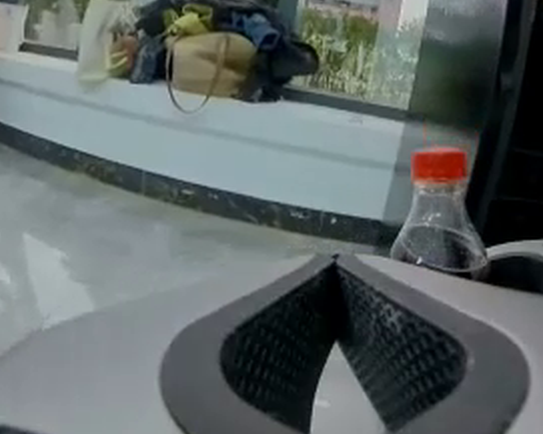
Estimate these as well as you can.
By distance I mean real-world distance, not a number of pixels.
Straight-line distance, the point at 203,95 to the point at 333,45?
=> 550 mm.
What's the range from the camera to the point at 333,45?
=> 1007 mm.
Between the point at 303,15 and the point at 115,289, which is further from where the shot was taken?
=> The point at 303,15.
